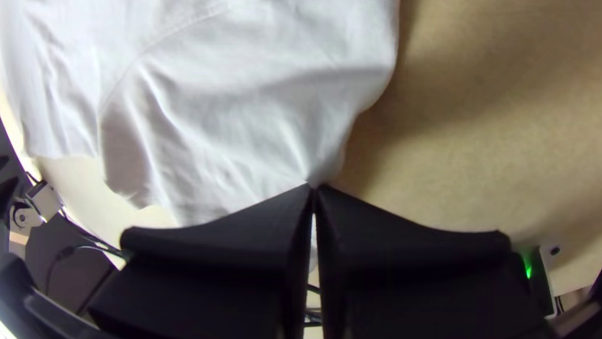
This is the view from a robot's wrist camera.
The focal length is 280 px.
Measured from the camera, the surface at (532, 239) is 13.2 cm away.
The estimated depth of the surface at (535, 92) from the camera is 8.3 cm.
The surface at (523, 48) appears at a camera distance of 7.5 cm.
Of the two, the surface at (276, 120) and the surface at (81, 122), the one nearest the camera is the surface at (276, 120).
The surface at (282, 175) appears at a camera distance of 13.5 cm.
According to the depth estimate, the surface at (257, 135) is 12.4 cm from the camera.
